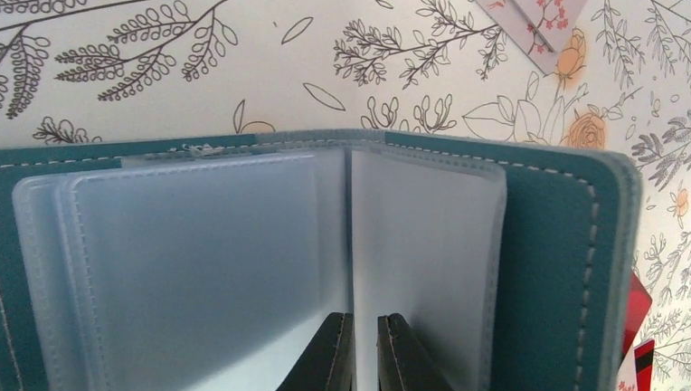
Question: The point at (366, 126) vs the point at (638, 119), which is nearer the lens?
Answer: the point at (366, 126)

Question: The point at (410, 49) vs the point at (69, 7), which is nearer the lens?
Answer: the point at (69, 7)

Question: The point at (52, 249) vs the point at (290, 243), which is nearer the lens?
Answer: the point at (52, 249)

Question: The point at (261, 187) is how far from the camera?
Answer: around 97 mm

